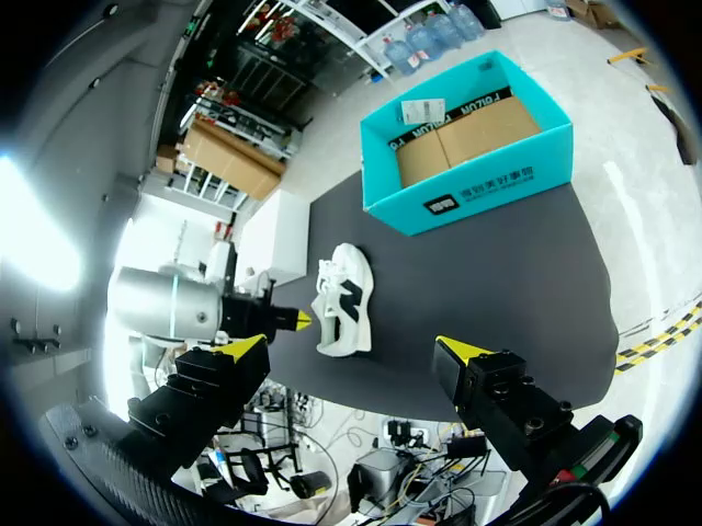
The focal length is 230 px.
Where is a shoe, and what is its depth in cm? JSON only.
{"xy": [344, 279], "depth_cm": 54.6}
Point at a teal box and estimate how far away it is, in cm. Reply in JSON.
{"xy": [532, 164], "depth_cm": 26.3}
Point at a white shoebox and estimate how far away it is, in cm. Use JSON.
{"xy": [274, 236], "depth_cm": 73.4}
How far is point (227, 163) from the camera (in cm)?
304.3
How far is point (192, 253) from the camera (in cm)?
387.7
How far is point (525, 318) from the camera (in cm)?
30.5
